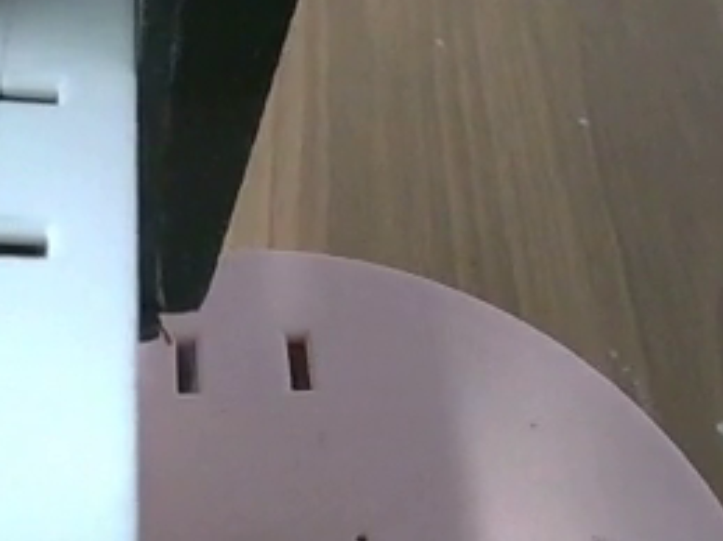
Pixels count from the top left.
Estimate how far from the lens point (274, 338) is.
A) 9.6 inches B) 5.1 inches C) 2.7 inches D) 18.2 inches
B
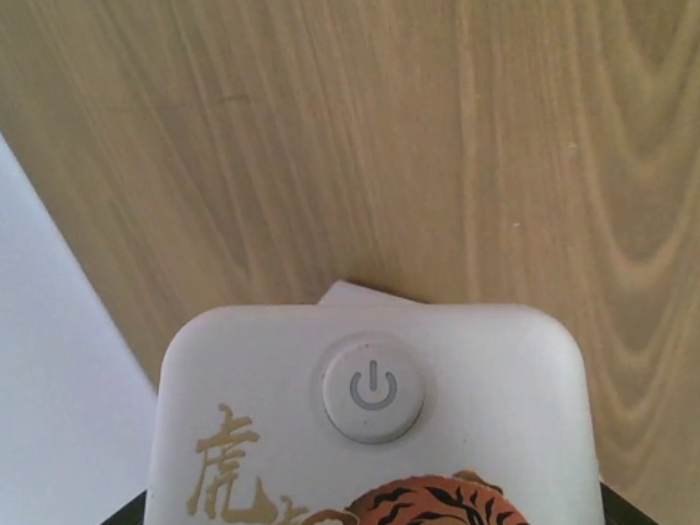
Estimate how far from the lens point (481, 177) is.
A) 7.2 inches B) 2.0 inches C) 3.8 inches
A
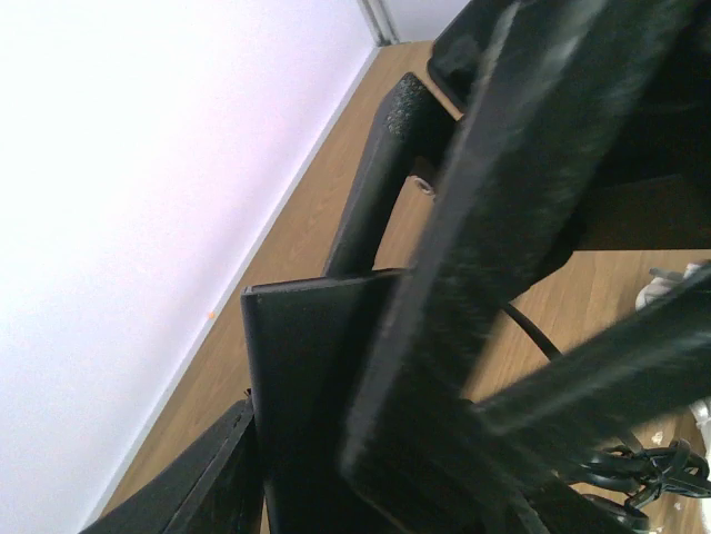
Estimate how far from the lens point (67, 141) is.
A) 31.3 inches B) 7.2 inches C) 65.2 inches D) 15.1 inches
D
